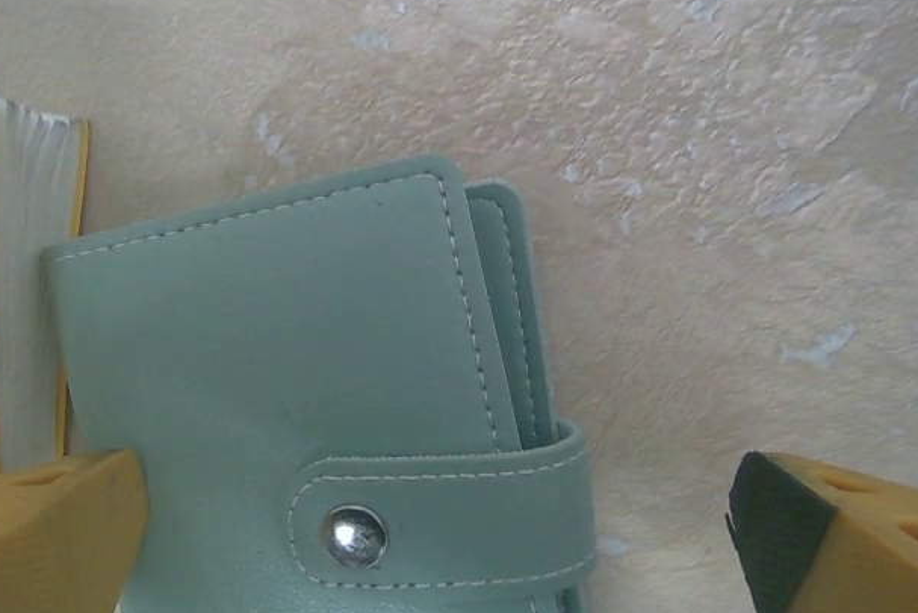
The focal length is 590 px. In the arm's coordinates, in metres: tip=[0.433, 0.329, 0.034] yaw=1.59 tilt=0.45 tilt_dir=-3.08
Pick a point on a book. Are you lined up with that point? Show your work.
Book: pixel (20, 155)
Where the gripper would land: (447, 491)
Offset right in the picture ≈ -0.070 m
Offset up in the picture ≈ 0.054 m
Picture right, in the arm's axes = (cos(yaw), sin(yaw)) = (cos(1.59), sin(1.59)) = (-0.019, 1.000)
Picture up, in the arm's axes = (-sin(yaw), cos(yaw)) = (-1.000, -0.019)
Move = offset right × picture right + offset up × picture up = -0.070 × (-0.019, 1.000) + 0.054 × (-1.000, -0.019) = (-0.053, -0.071) m
New position = tip + move = (0.433, 0.329) + (-0.053, -0.071) = (0.380, 0.258) m
Distance to move = √((-0.053)² + (-0.071)²) = 0.089 m
Lined up (within 0.02 m)? 0.089 ≥ 0.02, so no
